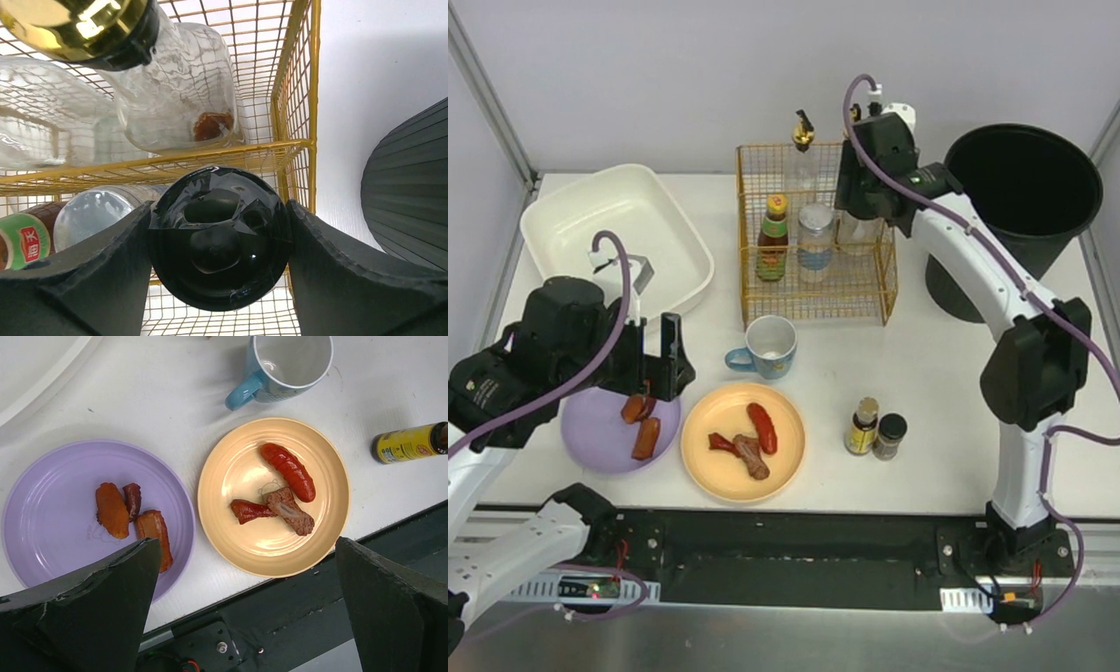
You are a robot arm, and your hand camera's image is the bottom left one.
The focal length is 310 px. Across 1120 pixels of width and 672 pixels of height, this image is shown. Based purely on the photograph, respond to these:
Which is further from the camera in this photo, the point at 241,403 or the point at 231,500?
the point at 231,500

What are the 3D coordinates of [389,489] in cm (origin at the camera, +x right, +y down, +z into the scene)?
(24.4, -2.2, 42.7)

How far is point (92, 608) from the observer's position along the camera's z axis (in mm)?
91

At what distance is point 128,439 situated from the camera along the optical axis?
1.210ft

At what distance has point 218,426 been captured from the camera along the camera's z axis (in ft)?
1.259

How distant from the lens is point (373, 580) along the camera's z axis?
9.9cm

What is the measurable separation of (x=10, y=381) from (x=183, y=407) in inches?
7.18

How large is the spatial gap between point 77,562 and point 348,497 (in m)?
0.342

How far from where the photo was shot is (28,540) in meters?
0.346

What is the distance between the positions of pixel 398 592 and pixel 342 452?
1.197ft

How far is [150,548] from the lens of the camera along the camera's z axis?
139 millimetres

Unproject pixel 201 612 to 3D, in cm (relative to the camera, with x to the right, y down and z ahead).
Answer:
(-2.9, 14.4, 40.5)

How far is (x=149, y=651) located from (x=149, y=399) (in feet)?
1.010

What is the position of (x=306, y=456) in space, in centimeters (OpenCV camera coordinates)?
(11.0, -6.2, 39.4)

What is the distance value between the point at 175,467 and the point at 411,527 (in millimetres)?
359

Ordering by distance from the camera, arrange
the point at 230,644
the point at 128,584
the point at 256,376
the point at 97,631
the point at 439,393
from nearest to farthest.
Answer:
the point at 97,631, the point at 128,584, the point at 256,376, the point at 230,644, the point at 439,393

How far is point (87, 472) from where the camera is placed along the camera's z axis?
35.7cm

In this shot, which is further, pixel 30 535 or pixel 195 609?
pixel 195 609

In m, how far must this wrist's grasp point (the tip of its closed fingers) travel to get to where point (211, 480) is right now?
0.228

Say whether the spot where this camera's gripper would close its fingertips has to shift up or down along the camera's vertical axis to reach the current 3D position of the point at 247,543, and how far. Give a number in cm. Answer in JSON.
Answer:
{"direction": "down", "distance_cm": 3.1}

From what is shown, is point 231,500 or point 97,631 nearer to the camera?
point 97,631

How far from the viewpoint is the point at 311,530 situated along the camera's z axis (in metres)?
0.393

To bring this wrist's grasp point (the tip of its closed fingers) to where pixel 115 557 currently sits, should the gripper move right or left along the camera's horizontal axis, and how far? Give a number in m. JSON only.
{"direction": "left", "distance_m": 0.052}

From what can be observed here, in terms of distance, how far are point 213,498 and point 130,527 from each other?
0.340ft

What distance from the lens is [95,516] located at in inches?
14.30

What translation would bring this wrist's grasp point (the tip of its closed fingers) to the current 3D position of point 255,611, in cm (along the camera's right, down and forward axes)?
(3.1, 12.5, 25.8)

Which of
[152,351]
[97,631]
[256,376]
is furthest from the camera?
[152,351]
